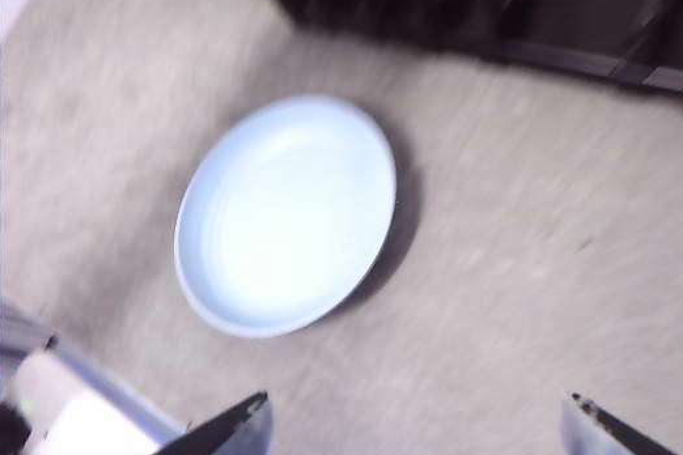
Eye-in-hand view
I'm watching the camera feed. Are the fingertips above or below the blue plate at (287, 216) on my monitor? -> below
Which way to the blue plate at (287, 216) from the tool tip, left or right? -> left
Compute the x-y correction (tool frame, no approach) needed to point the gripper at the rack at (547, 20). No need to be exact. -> right by 91 mm and up by 103 mm
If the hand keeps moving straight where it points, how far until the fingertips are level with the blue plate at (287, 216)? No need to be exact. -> 361 mm
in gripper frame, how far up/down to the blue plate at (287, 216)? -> down by 44 mm
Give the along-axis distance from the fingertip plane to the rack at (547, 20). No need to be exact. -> 374 mm
